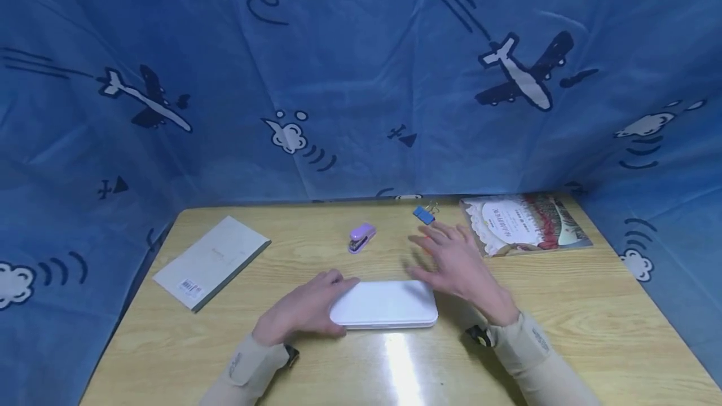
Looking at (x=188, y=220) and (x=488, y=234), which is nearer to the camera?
(x=488, y=234)

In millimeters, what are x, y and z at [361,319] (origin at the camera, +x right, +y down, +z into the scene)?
(1, 221, 487)

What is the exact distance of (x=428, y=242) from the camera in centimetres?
47.5

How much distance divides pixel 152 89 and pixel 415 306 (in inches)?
23.80

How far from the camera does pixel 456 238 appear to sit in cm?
47.7

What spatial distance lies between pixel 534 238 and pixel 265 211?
0.626 m

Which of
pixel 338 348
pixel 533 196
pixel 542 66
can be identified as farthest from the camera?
pixel 533 196

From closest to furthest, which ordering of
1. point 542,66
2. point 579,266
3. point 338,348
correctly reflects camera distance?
1. point 542,66
2. point 338,348
3. point 579,266

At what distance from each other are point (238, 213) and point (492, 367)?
635mm

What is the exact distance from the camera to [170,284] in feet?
1.907

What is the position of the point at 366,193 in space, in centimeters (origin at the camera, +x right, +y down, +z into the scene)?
(1.4, -2.6, 66.8)

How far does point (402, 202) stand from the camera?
0.719 meters

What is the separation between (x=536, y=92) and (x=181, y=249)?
778 mm

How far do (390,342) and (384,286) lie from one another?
4.05 inches

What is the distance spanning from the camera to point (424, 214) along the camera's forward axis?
67.3cm

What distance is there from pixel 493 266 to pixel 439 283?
0.668 ft

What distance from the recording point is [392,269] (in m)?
0.592

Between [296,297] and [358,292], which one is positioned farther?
[358,292]

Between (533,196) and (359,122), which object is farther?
(533,196)

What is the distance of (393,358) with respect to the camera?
47.0cm

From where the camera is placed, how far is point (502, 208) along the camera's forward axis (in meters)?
0.668

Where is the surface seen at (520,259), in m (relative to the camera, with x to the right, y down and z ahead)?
(0.328, 0.129, 0.582)

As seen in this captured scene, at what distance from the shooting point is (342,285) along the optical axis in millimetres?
506
